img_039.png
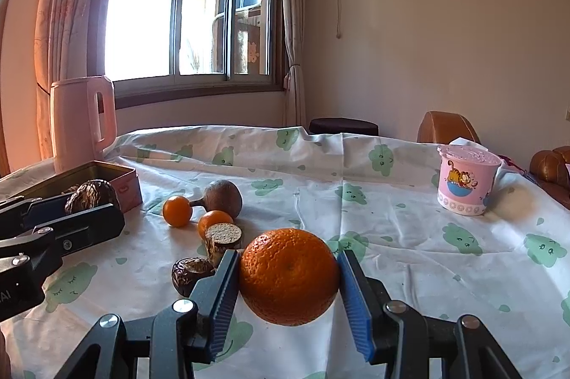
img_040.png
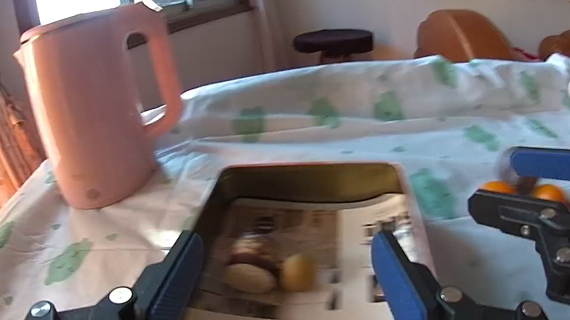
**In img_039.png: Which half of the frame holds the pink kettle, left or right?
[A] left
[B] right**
A

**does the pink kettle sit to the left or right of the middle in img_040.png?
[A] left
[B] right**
A

